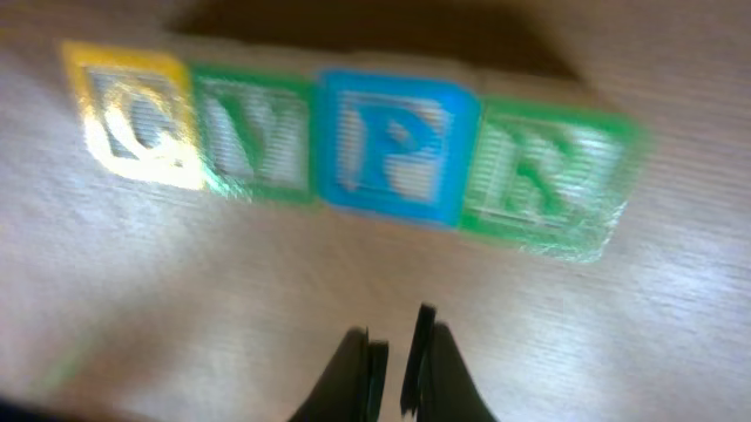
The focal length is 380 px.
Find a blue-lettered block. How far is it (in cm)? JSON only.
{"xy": [397, 123], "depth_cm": 7.5}
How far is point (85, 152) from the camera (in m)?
0.134
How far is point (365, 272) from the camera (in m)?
0.134
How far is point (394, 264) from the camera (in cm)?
13.0
